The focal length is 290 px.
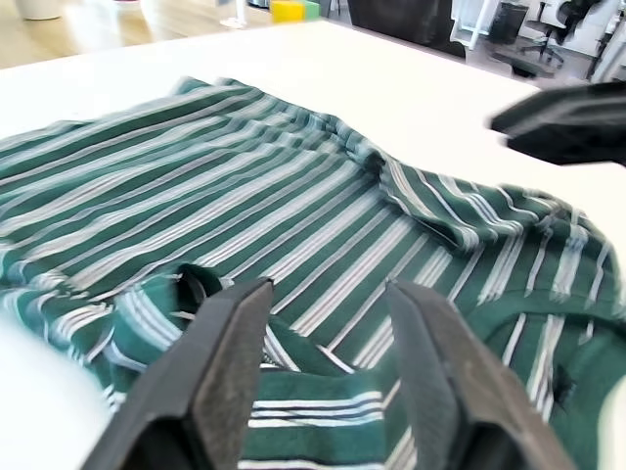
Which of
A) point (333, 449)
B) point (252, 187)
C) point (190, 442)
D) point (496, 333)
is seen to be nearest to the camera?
point (190, 442)

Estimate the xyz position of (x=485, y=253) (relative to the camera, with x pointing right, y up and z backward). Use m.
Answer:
(0.119, 0.001, -0.213)

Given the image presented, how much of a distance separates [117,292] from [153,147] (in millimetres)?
148

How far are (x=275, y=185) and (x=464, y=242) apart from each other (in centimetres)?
15.0

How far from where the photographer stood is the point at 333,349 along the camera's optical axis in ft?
0.502

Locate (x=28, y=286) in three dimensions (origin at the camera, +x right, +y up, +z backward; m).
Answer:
(-0.150, -0.016, -0.152)

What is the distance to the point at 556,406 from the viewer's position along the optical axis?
14.7cm

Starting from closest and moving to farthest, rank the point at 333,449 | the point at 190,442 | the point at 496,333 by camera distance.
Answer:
the point at 190,442 < the point at 333,449 < the point at 496,333

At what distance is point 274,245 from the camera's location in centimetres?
19.7

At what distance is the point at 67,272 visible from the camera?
0.531 ft

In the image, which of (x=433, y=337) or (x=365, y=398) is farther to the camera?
(x=365, y=398)

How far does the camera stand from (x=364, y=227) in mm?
220

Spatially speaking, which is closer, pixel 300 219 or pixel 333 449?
pixel 333 449

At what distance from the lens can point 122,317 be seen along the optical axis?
0.133m

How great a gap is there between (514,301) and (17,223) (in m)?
0.311

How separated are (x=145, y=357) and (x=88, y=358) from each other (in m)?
0.027

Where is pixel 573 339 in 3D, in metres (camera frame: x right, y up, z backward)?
(0.149, -0.050, -0.173)

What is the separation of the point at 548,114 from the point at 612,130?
28 mm

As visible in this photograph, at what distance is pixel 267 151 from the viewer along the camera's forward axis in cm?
27.4

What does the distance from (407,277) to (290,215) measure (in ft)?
0.307

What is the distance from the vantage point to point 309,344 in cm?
15.3

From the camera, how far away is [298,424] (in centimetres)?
12.5

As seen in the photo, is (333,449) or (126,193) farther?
(126,193)
